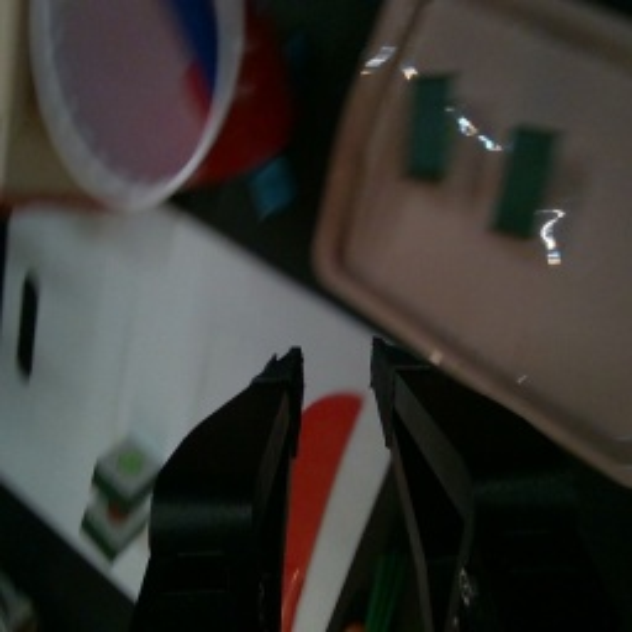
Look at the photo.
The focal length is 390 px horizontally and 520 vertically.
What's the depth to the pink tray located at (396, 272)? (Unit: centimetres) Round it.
That's 24 cm.
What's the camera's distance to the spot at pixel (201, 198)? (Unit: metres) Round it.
0.29 m.
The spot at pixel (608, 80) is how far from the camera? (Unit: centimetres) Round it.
The spot at pixel (608, 80) sits about 20 cm away.
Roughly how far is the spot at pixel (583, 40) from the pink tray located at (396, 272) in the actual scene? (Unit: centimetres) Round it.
~13 cm
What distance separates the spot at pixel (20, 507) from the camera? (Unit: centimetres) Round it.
Somewhere near 42 cm.
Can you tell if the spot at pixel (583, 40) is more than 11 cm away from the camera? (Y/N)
Y
